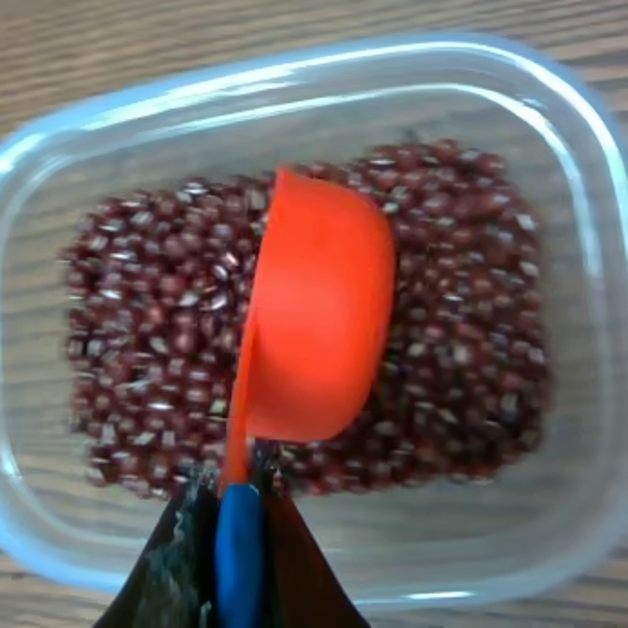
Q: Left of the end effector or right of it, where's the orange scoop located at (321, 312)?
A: right
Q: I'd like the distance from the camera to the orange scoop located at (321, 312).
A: 113 millimetres
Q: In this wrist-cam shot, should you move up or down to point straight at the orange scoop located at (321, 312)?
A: up
